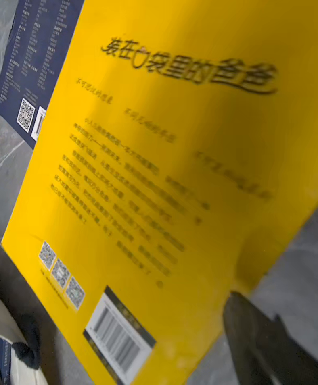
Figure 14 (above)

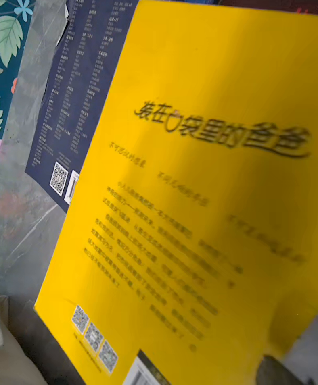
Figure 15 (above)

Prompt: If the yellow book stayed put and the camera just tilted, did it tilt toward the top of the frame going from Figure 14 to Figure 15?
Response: Yes.

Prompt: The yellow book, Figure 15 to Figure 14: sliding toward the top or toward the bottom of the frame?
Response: Toward the top.

